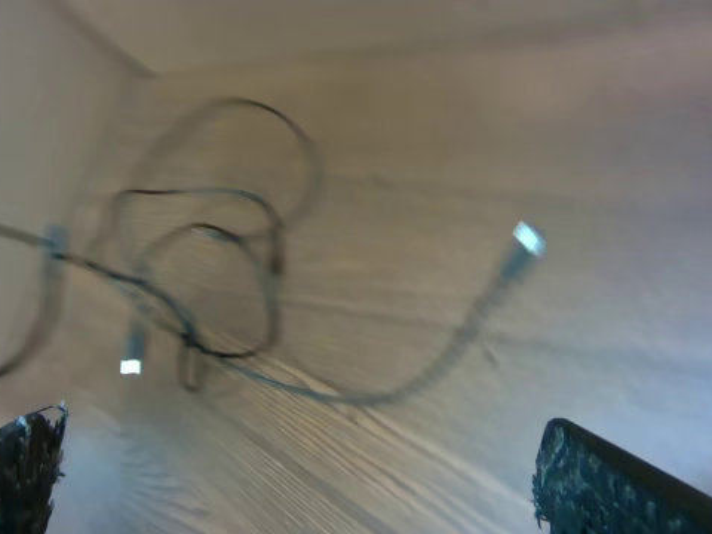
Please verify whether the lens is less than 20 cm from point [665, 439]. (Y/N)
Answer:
N
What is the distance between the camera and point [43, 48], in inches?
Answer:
31.7 in
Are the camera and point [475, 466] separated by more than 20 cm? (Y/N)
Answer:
Y
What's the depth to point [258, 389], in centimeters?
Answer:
48.4 cm
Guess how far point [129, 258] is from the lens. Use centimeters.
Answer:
71.1 cm
